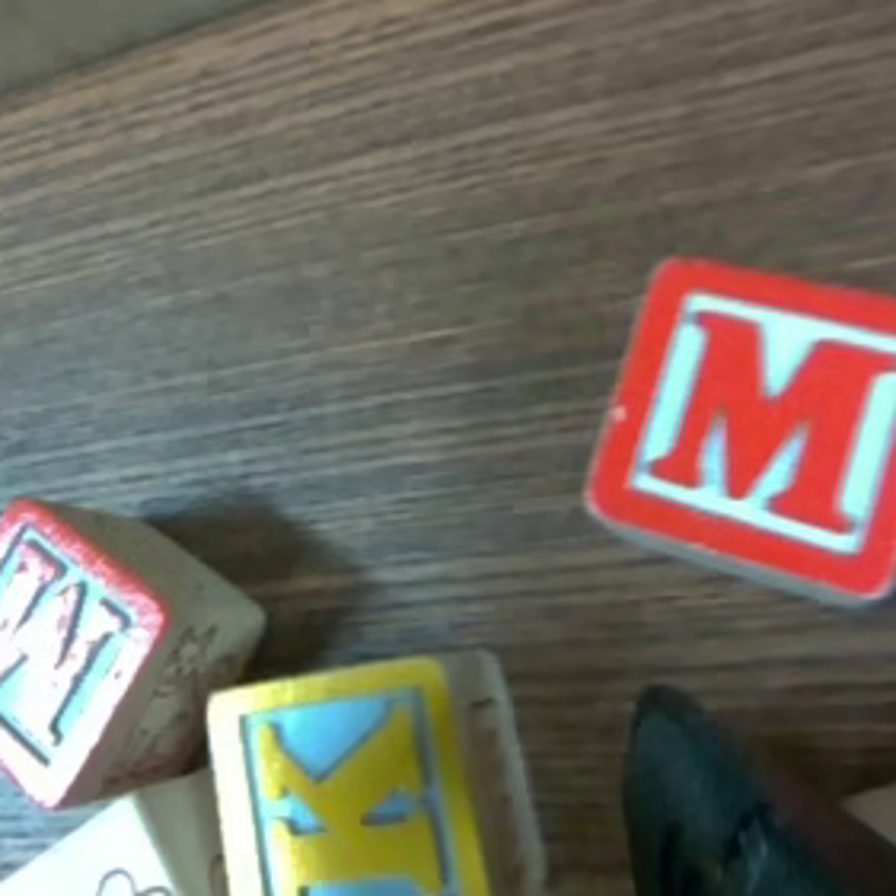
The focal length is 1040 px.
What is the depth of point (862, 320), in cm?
10.8
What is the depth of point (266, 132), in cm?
18.4
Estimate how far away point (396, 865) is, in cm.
11.3
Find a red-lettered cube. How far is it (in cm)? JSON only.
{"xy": [789, 374], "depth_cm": 11.0}
